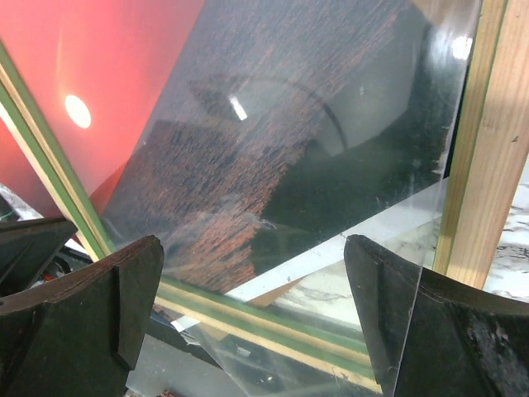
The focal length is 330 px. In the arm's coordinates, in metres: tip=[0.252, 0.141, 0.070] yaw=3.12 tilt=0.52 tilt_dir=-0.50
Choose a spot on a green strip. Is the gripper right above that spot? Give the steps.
Green strip: at (13, 115)
Spot straight below the gripper: (297, 184)
Gap right in the image: about -0.231 m
Gap up in the image: about 0.009 m
Image right, in the arm's axes = (cos(yaw), sin(yaw)) = (cos(3.12), sin(3.12)) = (-1.000, 0.022)
Image up, in the arm's axes = (-sin(yaw), cos(yaw)) = (-0.022, -1.000)
Move = gap right * image right + gap up * image up = -0.231 * (-1.000, 0.022) + 0.009 * (-0.022, -1.000) = (0.231, -0.014) m
Goal = tip + move = (0.252, 0.141) + (0.231, -0.014) = (0.483, 0.127) m
Length of the move = sqrt(0.231^2 + (-0.014)^2) = 0.231 m
Lined up (within 0.02 m)? 0.231 >= 0.02, so no
